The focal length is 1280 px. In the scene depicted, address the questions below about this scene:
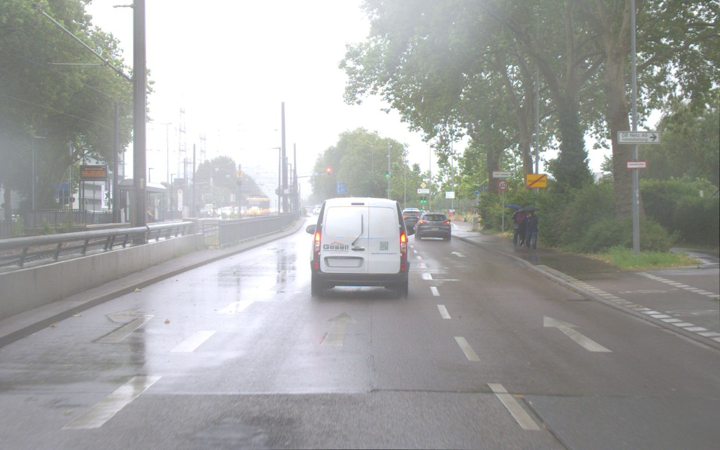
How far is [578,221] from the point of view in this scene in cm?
4476

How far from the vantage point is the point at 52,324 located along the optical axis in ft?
51.5

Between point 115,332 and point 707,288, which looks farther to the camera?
point 707,288

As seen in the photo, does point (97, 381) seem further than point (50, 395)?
Yes

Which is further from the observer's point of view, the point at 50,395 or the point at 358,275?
the point at 358,275

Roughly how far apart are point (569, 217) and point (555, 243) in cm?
500

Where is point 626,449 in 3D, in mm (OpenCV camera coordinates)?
(1757, 1486, 8404)

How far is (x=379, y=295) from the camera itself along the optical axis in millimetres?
21827

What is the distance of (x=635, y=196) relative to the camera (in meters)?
40.8

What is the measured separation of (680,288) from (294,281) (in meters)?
8.36

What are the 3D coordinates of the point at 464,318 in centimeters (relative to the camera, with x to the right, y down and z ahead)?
(153, 140, 1852)

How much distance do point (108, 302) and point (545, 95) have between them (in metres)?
43.5

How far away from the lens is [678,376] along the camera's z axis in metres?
12.2

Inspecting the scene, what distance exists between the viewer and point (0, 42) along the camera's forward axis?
2686 inches

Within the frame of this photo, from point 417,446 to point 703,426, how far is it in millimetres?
2449

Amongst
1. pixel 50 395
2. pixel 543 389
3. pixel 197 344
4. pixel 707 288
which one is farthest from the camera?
pixel 707 288

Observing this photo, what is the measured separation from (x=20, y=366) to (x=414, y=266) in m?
10.7

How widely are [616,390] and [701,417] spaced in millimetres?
1528

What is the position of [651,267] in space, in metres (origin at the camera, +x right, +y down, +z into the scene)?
(7.58, 1.20, 33.11)

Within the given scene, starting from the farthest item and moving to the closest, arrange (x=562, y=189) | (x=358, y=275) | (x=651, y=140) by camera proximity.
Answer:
(x=562, y=189) > (x=651, y=140) > (x=358, y=275)

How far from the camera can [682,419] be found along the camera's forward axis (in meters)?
9.64

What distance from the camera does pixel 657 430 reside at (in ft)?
30.3

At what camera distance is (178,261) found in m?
32.3
